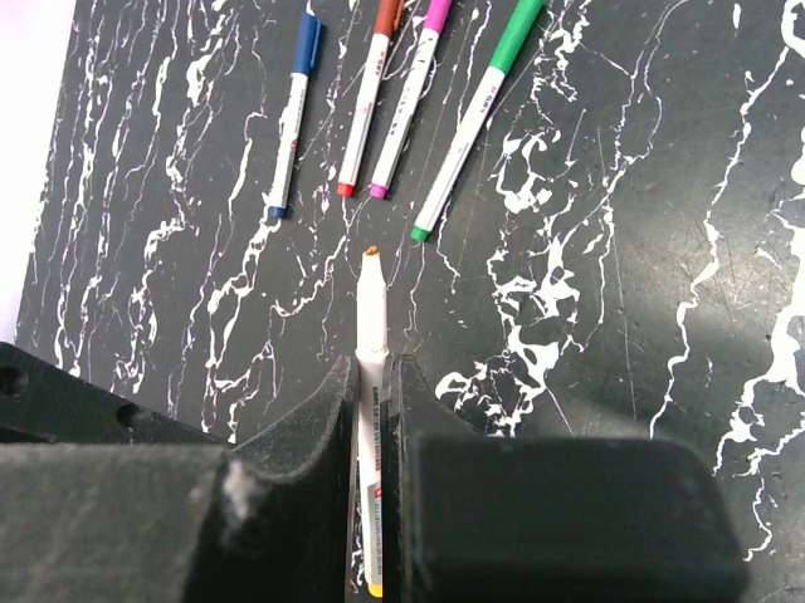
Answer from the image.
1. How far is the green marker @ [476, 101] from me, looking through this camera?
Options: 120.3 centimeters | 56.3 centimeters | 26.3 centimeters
26.3 centimeters
